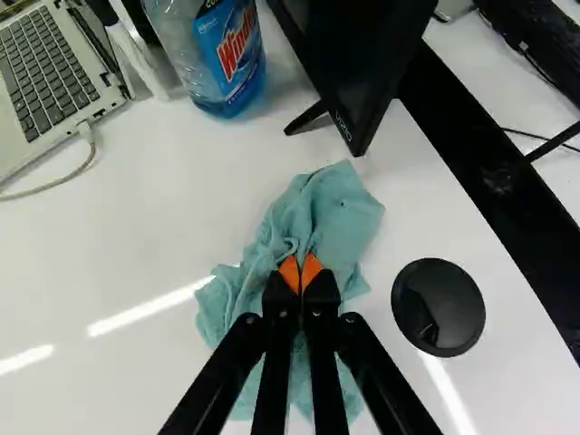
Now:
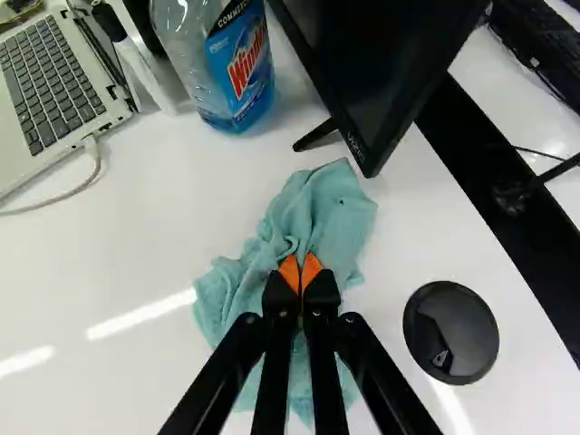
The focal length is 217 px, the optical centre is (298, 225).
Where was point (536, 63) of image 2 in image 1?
[524, 47]
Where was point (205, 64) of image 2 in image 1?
[194, 45]
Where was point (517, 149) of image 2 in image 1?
[505, 131]
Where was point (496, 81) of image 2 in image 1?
[485, 65]
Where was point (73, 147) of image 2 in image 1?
[68, 133]
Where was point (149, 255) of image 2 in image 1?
[143, 236]
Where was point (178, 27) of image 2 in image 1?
[167, 8]
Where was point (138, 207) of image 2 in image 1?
[132, 191]
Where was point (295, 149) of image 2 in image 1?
[287, 133]
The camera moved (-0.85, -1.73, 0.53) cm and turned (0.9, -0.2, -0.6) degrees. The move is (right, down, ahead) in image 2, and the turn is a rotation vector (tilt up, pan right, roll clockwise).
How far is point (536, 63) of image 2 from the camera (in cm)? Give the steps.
In image 1: (524, 47)
Lens distortion: too large to triangulate
Estimated depth ≈ 28.5 cm
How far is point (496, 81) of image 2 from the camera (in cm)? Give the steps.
In image 1: (485, 65)
Lens distortion: too large to triangulate
Estimated depth ≈ 28.8 cm
